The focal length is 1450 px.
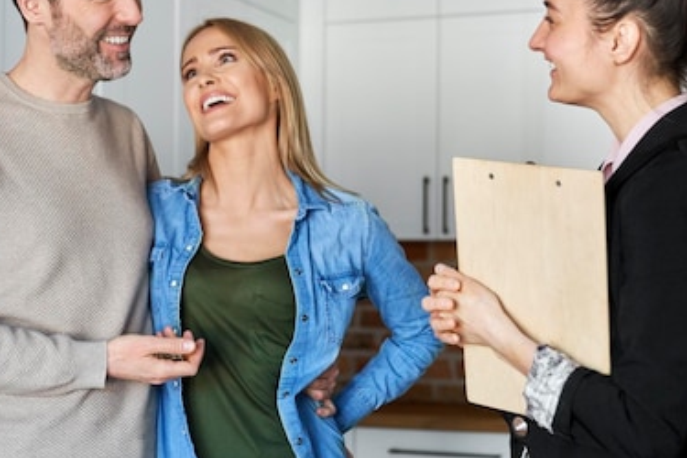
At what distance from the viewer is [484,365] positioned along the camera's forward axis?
5.60ft

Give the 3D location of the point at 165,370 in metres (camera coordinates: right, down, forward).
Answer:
(-0.23, 0.19, 1.90)

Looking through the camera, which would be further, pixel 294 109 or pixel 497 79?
pixel 497 79

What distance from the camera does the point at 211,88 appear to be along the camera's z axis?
2268 mm

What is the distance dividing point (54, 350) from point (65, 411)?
0.34 ft

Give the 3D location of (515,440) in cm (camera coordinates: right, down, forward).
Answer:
(21, 26, 176)

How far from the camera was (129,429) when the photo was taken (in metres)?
2.01

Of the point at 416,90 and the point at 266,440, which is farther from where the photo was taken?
the point at 416,90

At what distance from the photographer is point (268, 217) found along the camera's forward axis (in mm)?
2275

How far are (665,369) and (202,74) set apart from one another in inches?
39.8

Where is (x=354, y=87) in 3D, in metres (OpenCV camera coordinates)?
(0.03, -0.46, 4.72)

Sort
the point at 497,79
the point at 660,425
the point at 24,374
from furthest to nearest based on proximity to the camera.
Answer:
the point at 497,79 > the point at 24,374 > the point at 660,425

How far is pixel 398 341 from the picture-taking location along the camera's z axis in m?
2.42

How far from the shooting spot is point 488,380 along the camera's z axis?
1.71m

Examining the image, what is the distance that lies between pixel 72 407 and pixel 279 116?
0.64m

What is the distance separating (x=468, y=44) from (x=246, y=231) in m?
2.48

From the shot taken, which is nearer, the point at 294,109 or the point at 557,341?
the point at 557,341

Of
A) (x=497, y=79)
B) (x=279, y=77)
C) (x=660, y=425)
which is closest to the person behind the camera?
(x=660, y=425)

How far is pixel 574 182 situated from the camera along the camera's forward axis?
159 cm

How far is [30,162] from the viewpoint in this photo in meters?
1.97

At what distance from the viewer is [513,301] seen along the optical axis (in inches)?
65.6

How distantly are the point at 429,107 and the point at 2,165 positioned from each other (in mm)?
2817

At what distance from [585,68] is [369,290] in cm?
76
